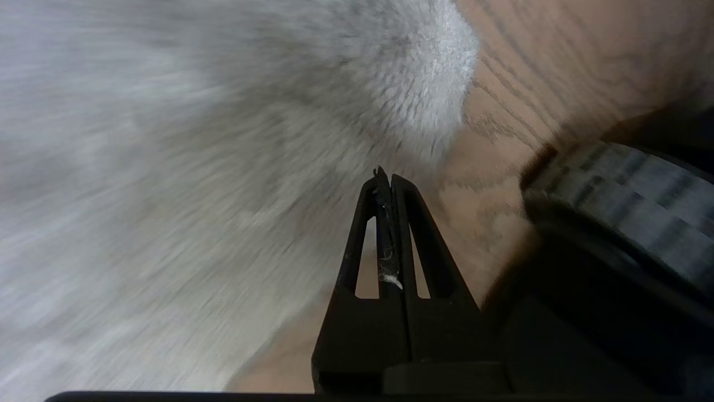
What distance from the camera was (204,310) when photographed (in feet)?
0.68

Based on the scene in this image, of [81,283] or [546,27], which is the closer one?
[81,283]

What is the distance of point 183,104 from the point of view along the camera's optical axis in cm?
15.2

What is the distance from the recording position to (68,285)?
0.17 meters

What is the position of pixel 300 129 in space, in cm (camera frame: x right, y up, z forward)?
(-2.8, 3.8, 18.0)

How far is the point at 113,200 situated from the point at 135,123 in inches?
1.42

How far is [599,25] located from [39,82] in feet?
1.10

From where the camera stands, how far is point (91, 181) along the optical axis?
14.9 centimetres

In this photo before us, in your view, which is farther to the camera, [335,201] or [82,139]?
[335,201]

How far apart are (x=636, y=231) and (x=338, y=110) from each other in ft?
0.62

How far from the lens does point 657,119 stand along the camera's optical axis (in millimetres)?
346

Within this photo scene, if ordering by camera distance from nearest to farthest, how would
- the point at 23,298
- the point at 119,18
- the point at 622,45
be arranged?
the point at 119,18
the point at 23,298
the point at 622,45

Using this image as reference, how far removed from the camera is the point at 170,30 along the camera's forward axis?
0.452 feet

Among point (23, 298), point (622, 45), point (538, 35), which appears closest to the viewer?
point (23, 298)

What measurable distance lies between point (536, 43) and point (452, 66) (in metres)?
0.08

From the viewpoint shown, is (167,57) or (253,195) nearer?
(167,57)

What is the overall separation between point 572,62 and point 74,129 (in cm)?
30.7

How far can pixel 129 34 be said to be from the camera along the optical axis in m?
0.13

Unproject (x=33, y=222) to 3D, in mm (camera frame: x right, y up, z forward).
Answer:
(-132, -7, 146)

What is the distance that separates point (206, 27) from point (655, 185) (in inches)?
10.10

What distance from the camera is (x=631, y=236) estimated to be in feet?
0.70

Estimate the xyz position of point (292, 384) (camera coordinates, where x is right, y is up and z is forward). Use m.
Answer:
(-0.051, -0.139, 0.281)

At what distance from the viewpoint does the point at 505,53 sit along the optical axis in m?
0.23
